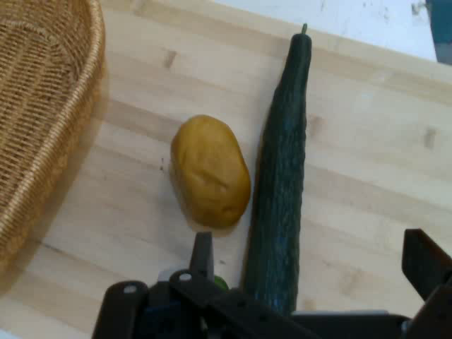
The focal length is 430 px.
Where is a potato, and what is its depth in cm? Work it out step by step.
Location: (210, 171)
Edge pixels: (191, 118), (230, 225)
Apparent size = sqrt((230 - 191)**2 + (225 - 118)**2) = 114 px
True size ~ 8.8 cm
Distance from the camera = focal length * true size / apparent size = 430 * 8.8 / 114 = 33.2 cm
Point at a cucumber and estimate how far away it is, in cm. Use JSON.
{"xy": [270, 279], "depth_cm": 29.3}
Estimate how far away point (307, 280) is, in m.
0.327
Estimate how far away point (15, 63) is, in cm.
41.2
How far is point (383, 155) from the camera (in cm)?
36.4
